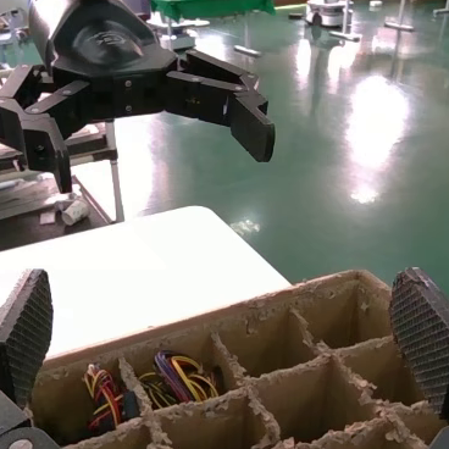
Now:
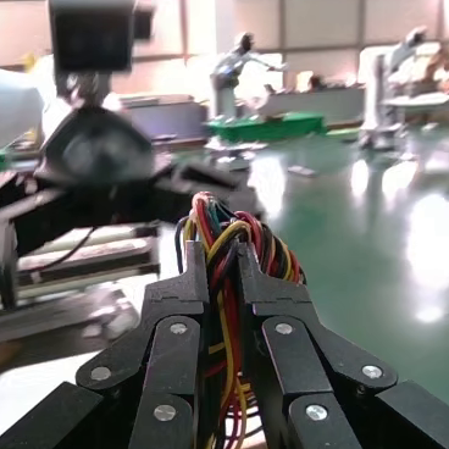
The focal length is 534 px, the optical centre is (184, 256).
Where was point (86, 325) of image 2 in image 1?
[40, 212]
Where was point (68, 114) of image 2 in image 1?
[71, 3]
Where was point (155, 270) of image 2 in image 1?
[111, 156]
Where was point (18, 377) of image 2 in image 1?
out of view
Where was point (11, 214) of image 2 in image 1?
[46, 106]
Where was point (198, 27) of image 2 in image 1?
out of view
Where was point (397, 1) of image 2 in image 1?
out of view
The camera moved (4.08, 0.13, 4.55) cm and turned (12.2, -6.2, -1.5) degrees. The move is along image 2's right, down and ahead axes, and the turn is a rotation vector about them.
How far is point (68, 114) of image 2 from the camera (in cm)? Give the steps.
Match in image 1: (71, 3)
Lens distortion: small
Without the rotation = (71, 3) rotated by (-12.2, 6.2, 1.5) degrees = (141, 132)
Shift in x = 141 - 68 = 73 px
Pixels from centre = 141 - 184 = -43 px
Depth = (focal length × move right - pixels from centre × move ahead) / shift = (534 × 4.08 - (-43) × 4.55) / 73 = (2178.72 - (-195.65)) / 73 = 2374.37 / 73 = 32.5 cm
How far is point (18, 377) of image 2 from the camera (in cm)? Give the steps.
Match in image 1: out of view, so can't triangulate
Depth by eye ≈ 115.2 cm
